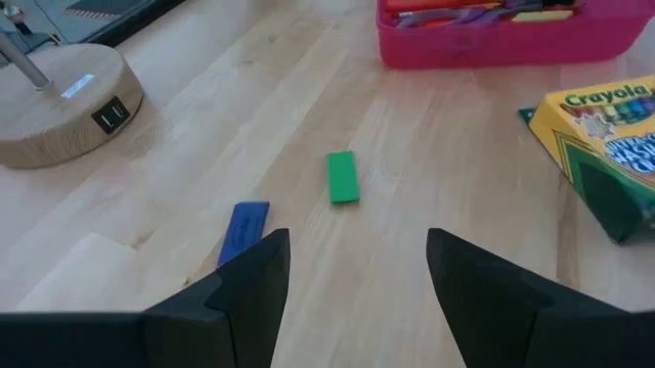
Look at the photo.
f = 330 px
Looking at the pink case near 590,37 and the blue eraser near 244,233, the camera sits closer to the blue eraser.
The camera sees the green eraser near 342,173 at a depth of 0.224 m.
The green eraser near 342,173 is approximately 0.018 m in width.
